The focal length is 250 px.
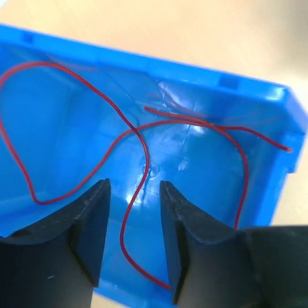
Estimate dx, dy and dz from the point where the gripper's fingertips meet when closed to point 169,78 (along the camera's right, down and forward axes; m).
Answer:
(0.021, -0.064, 0.003)

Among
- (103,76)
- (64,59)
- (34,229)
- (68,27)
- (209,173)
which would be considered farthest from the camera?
(68,27)

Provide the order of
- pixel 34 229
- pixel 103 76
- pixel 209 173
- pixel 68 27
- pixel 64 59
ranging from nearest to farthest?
1. pixel 34 229
2. pixel 64 59
3. pixel 103 76
4. pixel 209 173
5. pixel 68 27

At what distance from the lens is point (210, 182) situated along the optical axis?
25.0 centimetres

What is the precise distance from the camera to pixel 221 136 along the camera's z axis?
24.9 cm

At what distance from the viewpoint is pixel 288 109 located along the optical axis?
0.147 m

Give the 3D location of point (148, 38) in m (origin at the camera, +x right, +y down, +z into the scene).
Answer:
(-0.006, -0.122, 0.266)

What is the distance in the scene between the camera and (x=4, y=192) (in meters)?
0.214

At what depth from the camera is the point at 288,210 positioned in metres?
0.240

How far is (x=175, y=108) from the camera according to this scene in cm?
24.2

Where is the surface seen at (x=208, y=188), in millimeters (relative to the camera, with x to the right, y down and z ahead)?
(53, 34, 250)

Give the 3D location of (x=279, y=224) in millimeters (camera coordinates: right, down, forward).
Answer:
(119, 67, 241)

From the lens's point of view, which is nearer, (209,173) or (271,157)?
(271,157)

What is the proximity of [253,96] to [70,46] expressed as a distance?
0.117 meters

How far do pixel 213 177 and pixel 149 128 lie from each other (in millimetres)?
82

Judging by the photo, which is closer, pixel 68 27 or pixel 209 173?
pixel 209 173

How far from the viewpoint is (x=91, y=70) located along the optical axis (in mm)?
183

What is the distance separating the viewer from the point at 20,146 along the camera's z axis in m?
0.219

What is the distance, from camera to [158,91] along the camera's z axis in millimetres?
190

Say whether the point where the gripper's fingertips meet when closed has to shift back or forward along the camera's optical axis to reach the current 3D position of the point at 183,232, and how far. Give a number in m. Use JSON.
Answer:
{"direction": "back", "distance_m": 0.073}

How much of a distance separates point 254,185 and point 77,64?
0.176m

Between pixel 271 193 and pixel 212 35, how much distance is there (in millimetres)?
164

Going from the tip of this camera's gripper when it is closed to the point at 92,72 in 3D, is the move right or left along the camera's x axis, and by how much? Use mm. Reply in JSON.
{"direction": "left", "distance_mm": 35}

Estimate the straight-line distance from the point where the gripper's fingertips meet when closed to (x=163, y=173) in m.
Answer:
0.111

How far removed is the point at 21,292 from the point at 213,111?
18.6cm

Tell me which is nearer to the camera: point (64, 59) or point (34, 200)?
point (64, 59)

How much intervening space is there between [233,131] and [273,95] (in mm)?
107
